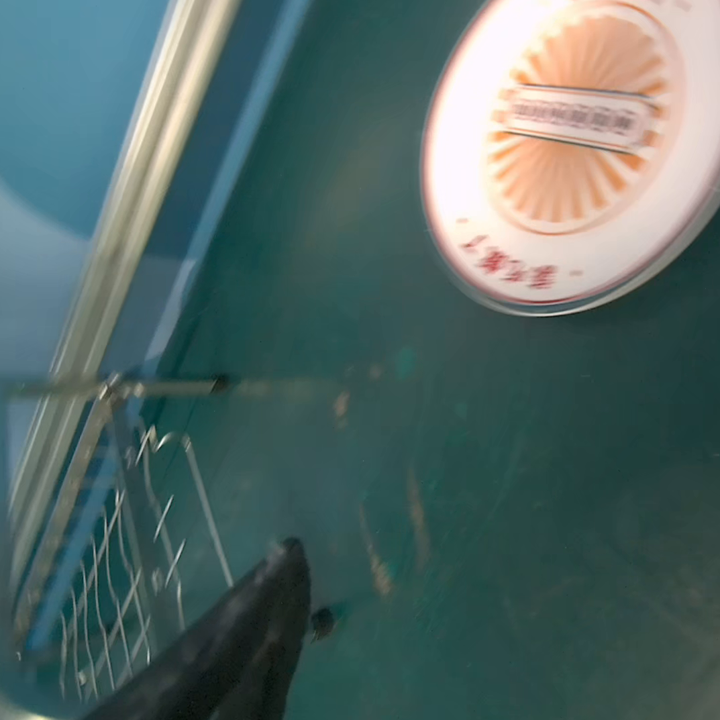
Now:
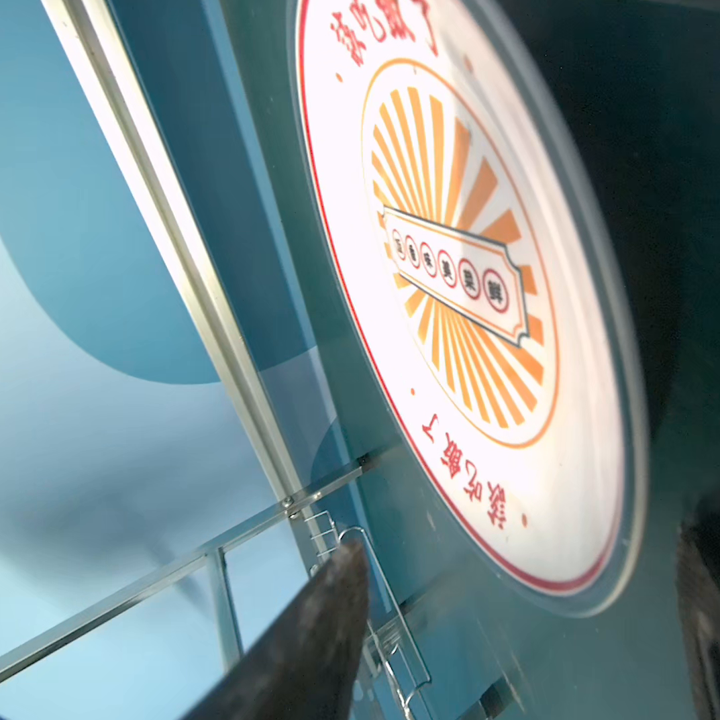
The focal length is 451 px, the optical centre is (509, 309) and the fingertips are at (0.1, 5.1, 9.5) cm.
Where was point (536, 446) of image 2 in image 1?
[613, 219]
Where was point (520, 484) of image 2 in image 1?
[578, 254]
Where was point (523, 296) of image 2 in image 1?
[651, 122]
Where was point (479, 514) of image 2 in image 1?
[518, 288]
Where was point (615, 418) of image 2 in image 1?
[710, 162]
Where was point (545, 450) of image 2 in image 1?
[621, 218]
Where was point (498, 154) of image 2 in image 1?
[676, 50]
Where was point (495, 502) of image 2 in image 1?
[540, 276]
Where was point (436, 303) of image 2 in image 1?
[542, 143]
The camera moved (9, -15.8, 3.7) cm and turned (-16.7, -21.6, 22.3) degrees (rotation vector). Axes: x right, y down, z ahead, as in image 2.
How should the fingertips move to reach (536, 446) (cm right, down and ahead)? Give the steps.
In image 1: (613, 219)
Lens distortion: small
With the camera's turn undone = (613, 219) rotated by (16.7, 21.6, -22.3) degrees = (756, -45)
Parallax in y = -45 - 446 = -491 px
Pixels from centre = -45 - 309 = -354 px
Depth = (focal length × move down - pixels from centre × move ahead) / parallax = (451 × (-15.8) - (-354) × 3.7) / (-491) = (-7125.8 - (-1309.8)) / (-491) = -5816 / (-491) = 11.8 cm
Right of the camera ≈ 0.7 cm
Down from the camera ≈ 3.4 cm
Offset = (right, down, depth) - fingertips = (0.7, 3.4, 11.8) - (0.1, 5.1, 9.5) = (0.6, -1.7, 2.3) cm
If I closed now, would that point be between the fingertips? no
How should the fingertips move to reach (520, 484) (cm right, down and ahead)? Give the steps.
In image 1: (578, 254)
Lens distortion: small
With the camera's turn undone = (578, 254) rotated by (16.7, 21.6, -22.3) degrees = (722, 28)
Parallax in y = 28 - 484 = -456 px
Pixels from centre = 28 - 309 = -281 px
Depth = (focal length × move down - pixels from centre × move ahead) / parallax = (451 × (-15.8) - (-281) × 3.7) / (-456) = (-7125.8 - (-1039.7)) / (-456) = -6086.1 / (-456) = 13.3 cm
Right of the camera ≈ 0.3 cm
Down from the camera ≈ 4.9 cm
Offset = (right, down, depth) - fingertips = (0.3, 4.9, 13.3) - (0.1, 5.1, 9.5) = (0.2, -0.2, 3.8) cm
If I closed now, would that point be between the fingertips? no
